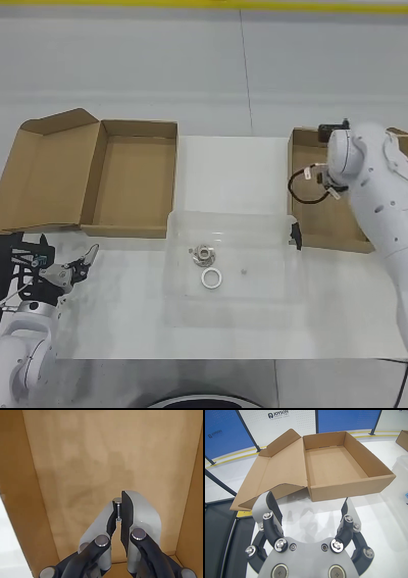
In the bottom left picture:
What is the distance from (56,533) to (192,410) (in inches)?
9.45

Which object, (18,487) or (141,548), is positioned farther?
(18,487)

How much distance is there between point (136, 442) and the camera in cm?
17.0

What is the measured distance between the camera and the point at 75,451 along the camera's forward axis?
174mm

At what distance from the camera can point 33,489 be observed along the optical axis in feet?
0.547

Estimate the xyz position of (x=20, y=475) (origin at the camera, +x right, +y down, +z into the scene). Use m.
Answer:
(-0.076, -0.016, 0.145)

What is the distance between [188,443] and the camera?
0.169m

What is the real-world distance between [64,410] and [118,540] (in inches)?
7.44

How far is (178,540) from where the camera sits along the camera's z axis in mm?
234

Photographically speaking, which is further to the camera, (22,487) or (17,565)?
(17,565)

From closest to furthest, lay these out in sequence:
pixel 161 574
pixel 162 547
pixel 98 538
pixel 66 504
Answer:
pixel 161 574, pixel 98 538, pixel 66 504, pixel 162 547

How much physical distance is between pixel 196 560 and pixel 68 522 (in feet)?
0.633

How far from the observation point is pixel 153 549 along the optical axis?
0.250 feet

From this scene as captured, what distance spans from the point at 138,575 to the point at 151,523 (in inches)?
1.29

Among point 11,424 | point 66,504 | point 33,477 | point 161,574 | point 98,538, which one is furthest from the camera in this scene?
point 66,504

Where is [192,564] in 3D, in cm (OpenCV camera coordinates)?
(13.5, 10.8, 19.7)

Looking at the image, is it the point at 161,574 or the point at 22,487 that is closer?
the point at 161,574

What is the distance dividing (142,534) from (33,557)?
5.10 inches

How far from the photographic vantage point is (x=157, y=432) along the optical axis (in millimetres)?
165

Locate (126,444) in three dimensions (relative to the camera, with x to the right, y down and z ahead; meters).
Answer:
(0.028, -0.057, 0.171)

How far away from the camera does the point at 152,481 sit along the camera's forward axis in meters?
0.192

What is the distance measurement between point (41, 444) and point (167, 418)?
0.147 meters

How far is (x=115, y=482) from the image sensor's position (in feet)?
0.628
